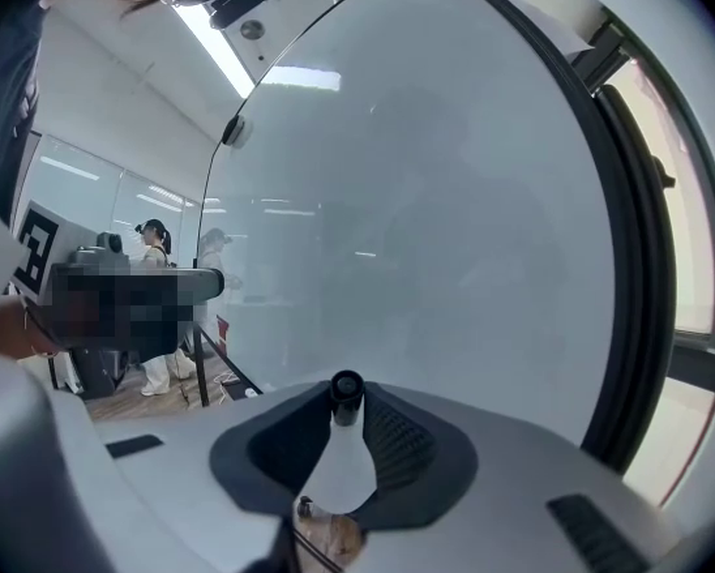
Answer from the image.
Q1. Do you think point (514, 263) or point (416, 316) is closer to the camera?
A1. point (514, 263)

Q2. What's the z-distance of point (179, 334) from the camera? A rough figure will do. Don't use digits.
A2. fourteen centimetres

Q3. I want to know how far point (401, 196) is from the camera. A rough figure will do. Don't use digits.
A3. fifteen centimetres

